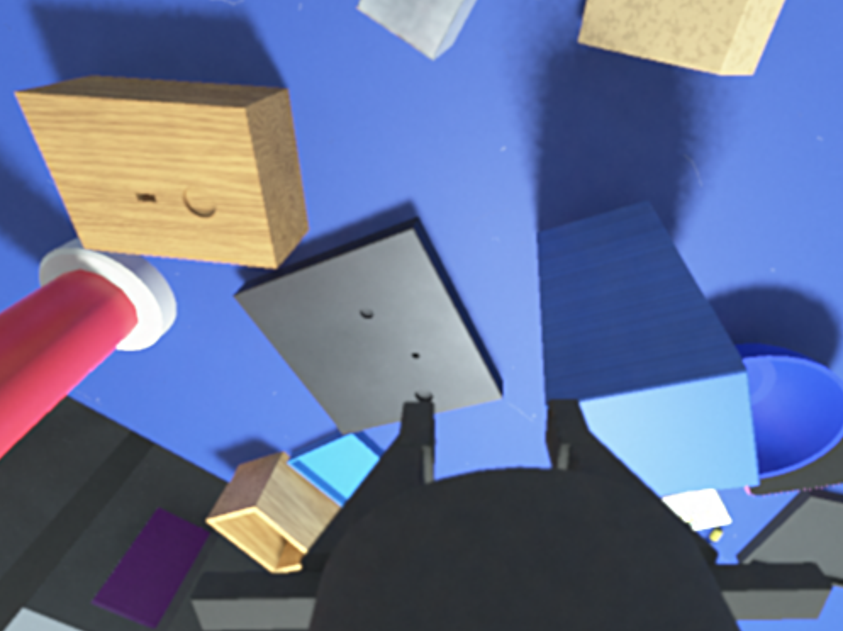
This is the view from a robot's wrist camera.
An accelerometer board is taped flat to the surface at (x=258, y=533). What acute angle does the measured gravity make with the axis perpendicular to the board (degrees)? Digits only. 90
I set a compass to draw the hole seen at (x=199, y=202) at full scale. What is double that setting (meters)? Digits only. 0.019
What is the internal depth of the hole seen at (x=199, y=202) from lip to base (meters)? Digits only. 0.004
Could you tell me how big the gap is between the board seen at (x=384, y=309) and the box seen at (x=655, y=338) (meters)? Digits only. 0.061
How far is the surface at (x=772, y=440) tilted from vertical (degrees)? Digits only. 29
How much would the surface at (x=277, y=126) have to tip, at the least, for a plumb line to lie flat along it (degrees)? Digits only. 0
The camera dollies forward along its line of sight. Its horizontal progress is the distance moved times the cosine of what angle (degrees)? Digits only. 52
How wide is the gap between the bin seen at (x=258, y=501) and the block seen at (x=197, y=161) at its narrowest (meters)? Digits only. 0.238
